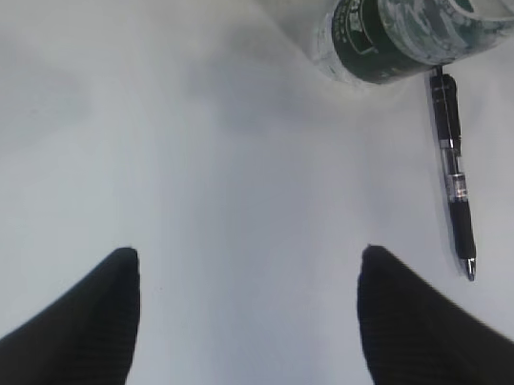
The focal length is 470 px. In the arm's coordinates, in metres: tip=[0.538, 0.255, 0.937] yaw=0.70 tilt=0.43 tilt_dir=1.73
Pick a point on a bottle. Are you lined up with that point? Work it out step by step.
Bottle: at (442, 3)
Going straight down, the gripper lands at: (184, 209)
Gap right in the picture ≈ 0.089 m
Gap up in the picture ≈ 0.091 m
Picture right, in the arm's axes = (cos(yaw), sin(yaw)) = (cos(0.70), sin(0.70)) = (0.765, 0.644)
Picture up, in the arm's axes = (-sin(yaw), cos(yaw)) = (-0.644, 0.765)
Move = gap right × picture right + gap up × picture up = 0.089 × (0.765, 0.644) + 0.091 × (-0.644, 0.765) = (0.009, 0.127) m
New position = tip + move = (0.538, 0.255) + (0.009, 0.127) = (0.547, 0.382) m
Length of the move = √(0.009² + 0.127²) = 0.127 m
Lined up (within 0.02 m)? 0.127 ≥ 0.02, so no
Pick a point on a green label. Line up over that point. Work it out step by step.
Green label: at (365, 49)
Going straight down, the gripper lands at: (184, 209)
Gap right in the picture ≈ 0.088 m
Gap up in the picture ≈ 0.087 m
Picture right, in the arm's axes = (cos(yaw), sin(yaw)) = (cos(0.70), sin(0.70)) = (0.765, 0.644)
Picture up, in the arm's axes = (-sin(yaw), cos(yaw)) = (-0.644, 0.765)
Move = gap right × picture right + gap up × picture up = 0.088 × (0.765, 0.644) + 0.087 × (-0.644, 0.765) = (0.011, 0.123) m
New position = tip + move = (0.538, 0.255) + (0.011, 0.123) = (0.549, 0.378) m
Length of the move = √(0.011² + 0.123²) = 0.123 m
Lined up before the move (within 0.02 m)? 0.123 ≥ 0.02, so no
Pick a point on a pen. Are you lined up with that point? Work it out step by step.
Pen: at (443, 87)
Going straight down, the gripper lands at: (184, 209)
Gap right in the picture ≈ 0.168 m
Gap up in the picture ≈ 0.077 m
Picture right, in the arm's axes = (cos(yaw), sin(yaw)) = (cos(0.70), sin(0.70)) = (0.765, 0.644)
Picture up, in the arm's axes = (-sin(yaw), cos(yaw)) = (-0.644, 0.765)
Move = gap right × picture right + gap up × picture up = 0.168 × (0.765, 0.644) + 0.077 × (-0.644, 0.765) = (0.079, 0.167) m
New position = tip + move = (0.538, 0.255) + (0.079, 0.167) = (0.617, 0.422) m
Length of the move = √(0.079² + 0.167²) = 0.185 m
Lined up (within 0.02 m)? 0.185 ≥ 0.02, so no
